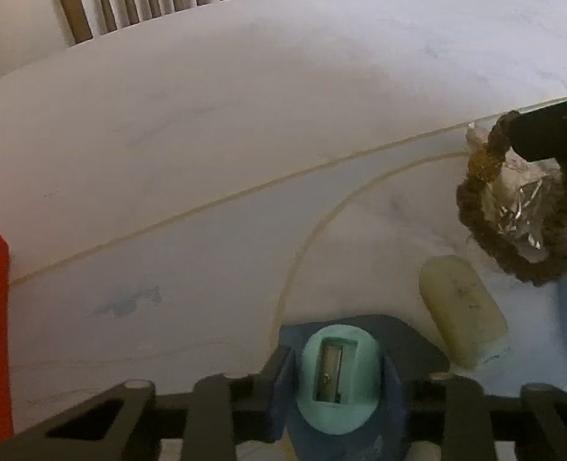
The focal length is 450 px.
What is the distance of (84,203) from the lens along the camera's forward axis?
0.809 ft

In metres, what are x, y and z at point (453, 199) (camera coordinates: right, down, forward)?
(0.087, -0.016, 0.221)

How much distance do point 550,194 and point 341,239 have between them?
9.6 centimetres

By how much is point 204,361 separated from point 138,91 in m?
0.230

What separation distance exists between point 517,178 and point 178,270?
0.512ft

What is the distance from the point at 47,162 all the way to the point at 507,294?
0.948 feet

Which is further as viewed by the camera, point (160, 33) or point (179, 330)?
point (160, 33)

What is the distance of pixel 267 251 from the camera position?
0.210 meters

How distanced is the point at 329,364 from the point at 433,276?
0.219ft

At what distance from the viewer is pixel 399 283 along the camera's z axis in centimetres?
19.0

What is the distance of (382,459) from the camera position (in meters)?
0.137

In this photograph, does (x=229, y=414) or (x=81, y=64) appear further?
(x=81, y=64)

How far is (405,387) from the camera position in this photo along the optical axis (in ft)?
0.333

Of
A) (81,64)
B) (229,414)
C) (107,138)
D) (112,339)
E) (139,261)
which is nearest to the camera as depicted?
(229,414)

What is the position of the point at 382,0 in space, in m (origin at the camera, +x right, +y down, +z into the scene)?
(0.092, -0.230, 0.403)

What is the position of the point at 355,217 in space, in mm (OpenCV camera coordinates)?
(35, -7, 219)

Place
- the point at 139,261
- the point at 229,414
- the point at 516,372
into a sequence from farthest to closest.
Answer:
1. the point at 139,261
2. the point at 516,372
3. the point at 229,414

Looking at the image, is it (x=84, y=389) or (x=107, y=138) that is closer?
(x=84, y=389)

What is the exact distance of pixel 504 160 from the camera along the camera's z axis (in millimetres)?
175

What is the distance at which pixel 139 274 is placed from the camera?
0.209m

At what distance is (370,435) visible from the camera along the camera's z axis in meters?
0.143

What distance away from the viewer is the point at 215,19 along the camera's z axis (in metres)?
0.399

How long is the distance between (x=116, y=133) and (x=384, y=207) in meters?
0.186
